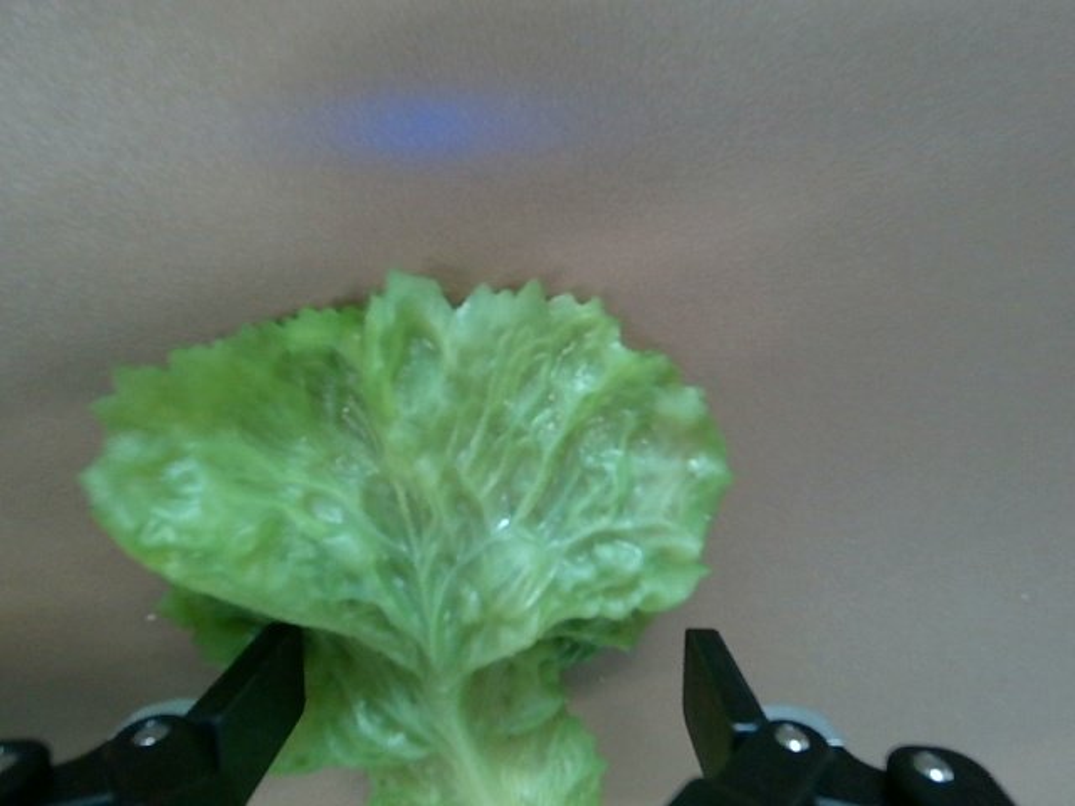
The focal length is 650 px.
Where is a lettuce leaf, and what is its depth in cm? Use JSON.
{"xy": [422, 506], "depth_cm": 11.9}
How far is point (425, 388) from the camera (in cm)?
11.2
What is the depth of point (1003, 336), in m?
0.14
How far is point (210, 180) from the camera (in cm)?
10.5
